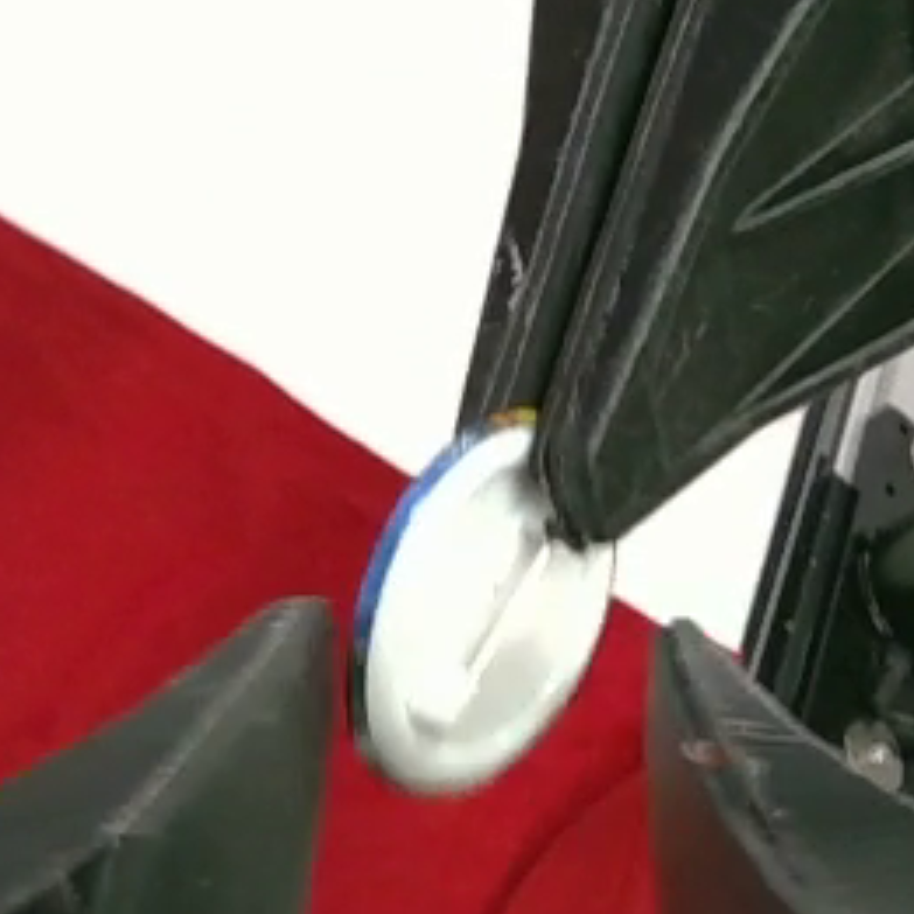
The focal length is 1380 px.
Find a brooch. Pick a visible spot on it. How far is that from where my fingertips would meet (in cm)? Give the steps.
Where the fingertips would meet: pixel (482, 644), depth ≈ 14.9 cm
Brooch: pixel (460, 628), depth ≈ 14.1 cm
Forward = object depth - fingertip depth = 14.1 - 14.9 = -0.8 cm
Right of the fingertips ≈ -0.2 cm
Down from the fingertips ≈ -0.2 cm
Distance = √(forward² + right² + down²) = √((-0.8)² + (-0.2)² + (-0.2)²) = 0.8 cm
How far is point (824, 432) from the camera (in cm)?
61.7
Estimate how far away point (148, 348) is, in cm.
43.3
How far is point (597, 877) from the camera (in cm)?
44.0
